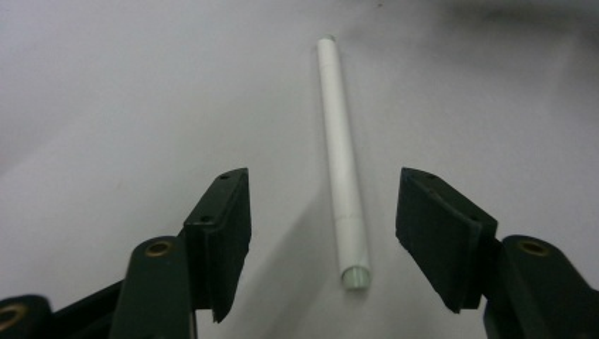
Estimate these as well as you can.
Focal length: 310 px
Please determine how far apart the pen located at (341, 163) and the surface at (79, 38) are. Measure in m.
0.196 m
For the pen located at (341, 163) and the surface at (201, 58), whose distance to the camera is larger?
The surface at (201, 58)
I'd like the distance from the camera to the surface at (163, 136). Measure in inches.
6.5 in
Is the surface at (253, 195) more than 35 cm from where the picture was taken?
No
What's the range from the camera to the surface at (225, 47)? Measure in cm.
20.0 cm
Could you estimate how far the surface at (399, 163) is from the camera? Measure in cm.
15.7 cm
